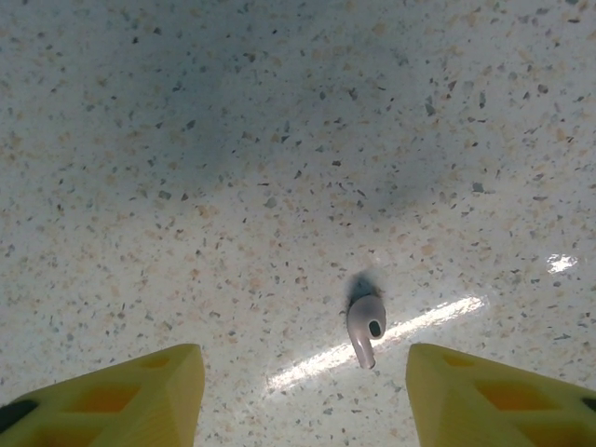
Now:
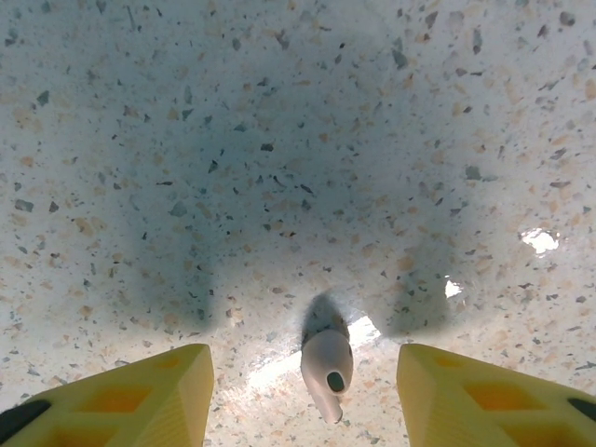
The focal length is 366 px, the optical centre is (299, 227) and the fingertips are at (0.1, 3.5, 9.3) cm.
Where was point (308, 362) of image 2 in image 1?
[353, 317]
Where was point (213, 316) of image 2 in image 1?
[286, 281]
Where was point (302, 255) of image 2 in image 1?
[354, 240]
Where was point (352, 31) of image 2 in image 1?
[399, 90]
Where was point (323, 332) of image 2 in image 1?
[365, 297]
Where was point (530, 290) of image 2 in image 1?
[519, 274]
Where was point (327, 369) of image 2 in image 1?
[369, 318]
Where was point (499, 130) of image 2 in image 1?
[497, 159]
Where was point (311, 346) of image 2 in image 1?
[356, 306]
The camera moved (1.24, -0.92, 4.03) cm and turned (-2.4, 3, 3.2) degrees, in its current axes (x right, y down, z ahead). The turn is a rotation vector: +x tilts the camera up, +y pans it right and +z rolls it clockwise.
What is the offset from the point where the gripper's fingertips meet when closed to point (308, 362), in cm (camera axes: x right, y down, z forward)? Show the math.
Match in image 1: (353, 317)
Lens distortion: small
Corrected for the turn = (353, 317) rotated by (2.4, -3, -3.2) degrees = (338, 298)
Shift in y = 298 - 362 = -64 px
Pixels from centre = 298 - 227 = 71 px
Depth = (focal length × move down - pixels from centre × move ahead) / shift = (366 × (-0.92) - 71 × 4.03) / (-64) = (-336.72 - 286.13) / (-64) = -622.85 / (-64) = 9.7 cm
Right of the camera = (x - centre x) × depth / focal length = (308 - 299) × 9.7 / 366 = 0.2 cm
Down from the camera = (y - centre y) × depth / focal length = (362 - 227) × 9.7 / 366 = 3.6 cm
Offset = (right, down, depth) - fingertips = (0.2, 3.6, 9.7) - (0.1, 3.5, 9.3) = (0.1, 0.1, 0.4) cm
Would closing now pinch that exact spot? yes
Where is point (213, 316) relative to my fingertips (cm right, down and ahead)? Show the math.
Match in image 1: (286, 281)
Lens distortion: small
Corrected for the turn = (286, 281) rotated by (2.4, -3, -3.2) degrees = (269, 267)
Shift in x = 269 - 213 = 56 px
Pixels from centre = 269 - 299 = -30 px
Depth = (focal length × move right - pixels from centre × move ahead) / shift = (366 × 1.24 - (-30) × 4.03) / 56 = (453.84 - (-120.9)) / 56 = 574.74 / 56 = 10.3 cm
Right of the camera = (x - centre x) × depth / focal length = (213 - 299) × 10.3 / 366 = -2.4 cm
Down from the camera = (y - centre y) × depth / focal length = (316 - 227) × 10.3 / 366 = 2.5 cm
Offset = (right, down, depth) - fingertips = (-2.4, 2.5, 10.3) - (0.1, 3.5, 9.3) = (-2.5, -1.0, 1.0) cm
Would closing now pinch that exact spot? maybe
